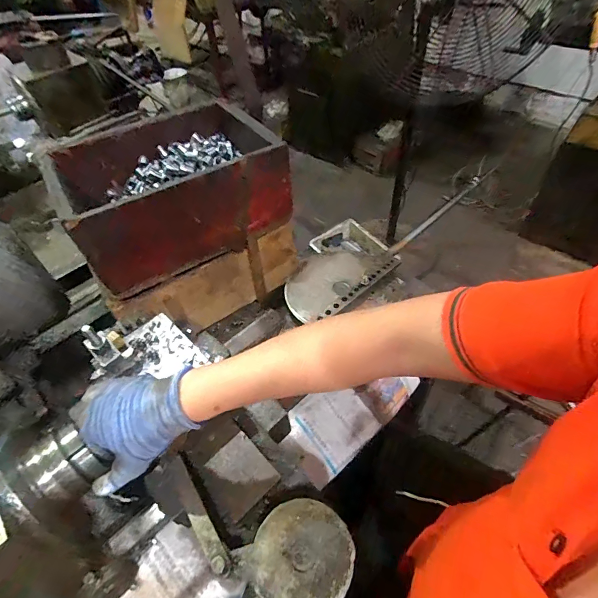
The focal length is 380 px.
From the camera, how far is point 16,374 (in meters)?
0.63

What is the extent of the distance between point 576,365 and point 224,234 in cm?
53.6

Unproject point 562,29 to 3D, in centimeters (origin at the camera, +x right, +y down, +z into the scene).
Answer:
(109.6, -111.9, 157.3)

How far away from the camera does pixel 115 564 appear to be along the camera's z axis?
42.3cm

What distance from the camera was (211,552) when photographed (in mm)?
380

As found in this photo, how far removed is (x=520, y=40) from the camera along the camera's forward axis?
5.585ft

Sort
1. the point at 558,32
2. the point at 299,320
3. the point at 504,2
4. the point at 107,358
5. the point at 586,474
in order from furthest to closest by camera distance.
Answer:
the point at 558,32 > the point at 504,2 > the point at 299,320 > the point at 107,358 > the point at 586,474

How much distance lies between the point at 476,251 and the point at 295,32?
5.434 ft

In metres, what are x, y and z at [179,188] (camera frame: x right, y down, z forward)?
(-0.176, -0.164, 0.561)

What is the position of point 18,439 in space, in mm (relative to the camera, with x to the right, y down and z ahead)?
(-375, 189, 508)

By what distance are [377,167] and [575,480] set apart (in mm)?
2490

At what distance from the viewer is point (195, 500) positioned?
0.41 meters

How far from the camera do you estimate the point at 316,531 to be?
0.39 m

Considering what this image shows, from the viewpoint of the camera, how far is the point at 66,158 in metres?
0.65

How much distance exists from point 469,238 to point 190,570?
6.635 feet

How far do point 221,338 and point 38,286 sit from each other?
0.32 meters

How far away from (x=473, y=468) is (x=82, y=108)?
4.231 feet

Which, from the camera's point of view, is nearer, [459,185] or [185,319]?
[185,319]

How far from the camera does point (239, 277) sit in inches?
29.69

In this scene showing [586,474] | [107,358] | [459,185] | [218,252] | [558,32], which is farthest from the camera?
[459,185]

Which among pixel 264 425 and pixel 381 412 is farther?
pixel 381 412

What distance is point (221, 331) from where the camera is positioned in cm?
76.8
